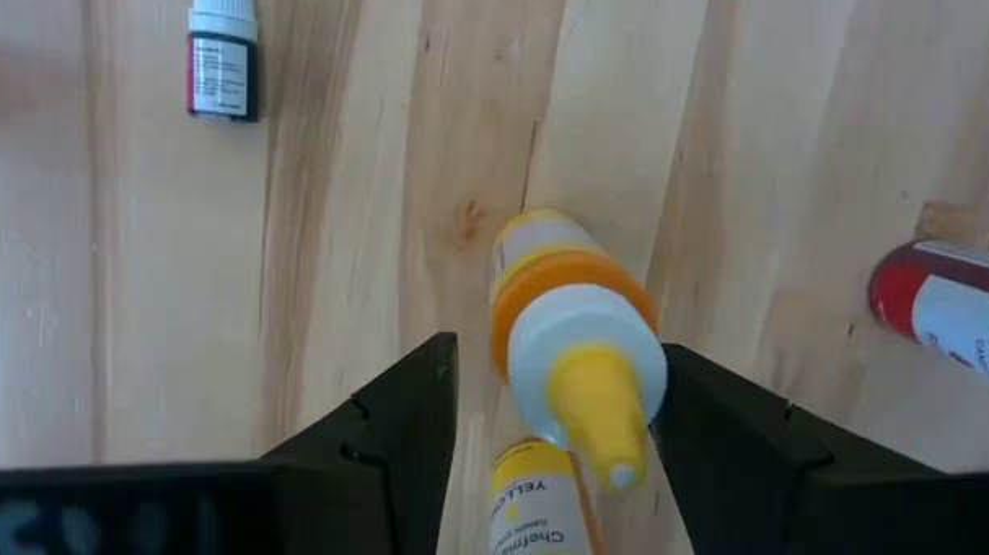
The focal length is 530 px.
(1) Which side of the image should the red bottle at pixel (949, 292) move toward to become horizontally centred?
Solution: left
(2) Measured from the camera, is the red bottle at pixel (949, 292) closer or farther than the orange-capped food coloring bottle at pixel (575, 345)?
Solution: farther
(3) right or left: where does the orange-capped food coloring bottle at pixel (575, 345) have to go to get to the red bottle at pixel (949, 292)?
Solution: right
